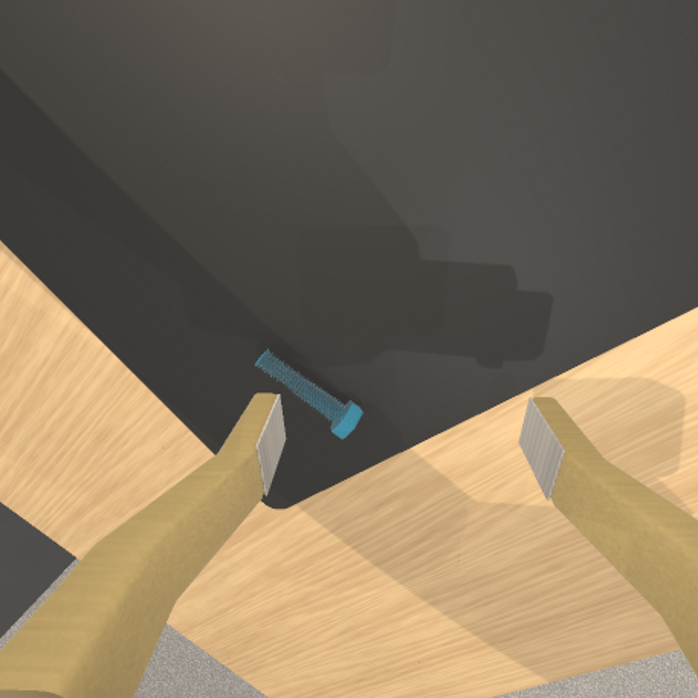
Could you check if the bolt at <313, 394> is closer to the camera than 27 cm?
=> Yep.
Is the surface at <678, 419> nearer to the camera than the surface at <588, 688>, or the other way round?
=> The surface at <678, 419>.
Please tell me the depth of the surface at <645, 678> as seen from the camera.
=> 129.6 cm.
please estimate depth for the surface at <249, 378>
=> 21.4 cm.
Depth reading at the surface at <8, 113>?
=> 17.4 cm.
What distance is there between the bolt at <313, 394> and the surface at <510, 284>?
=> 11.5 cm.
